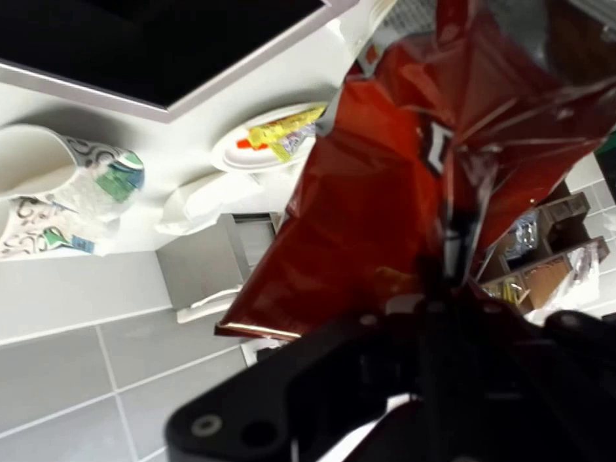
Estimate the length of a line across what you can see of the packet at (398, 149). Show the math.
Real size: about 6.5 cm
Edge pixels: (332, 100), (507, 229)
Size in pixels = sqrt((507 - 332)^2 + (229 - 100)^2) = 217 px
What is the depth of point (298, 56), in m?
0.372
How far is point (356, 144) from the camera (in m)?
0.147
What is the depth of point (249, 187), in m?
0.597
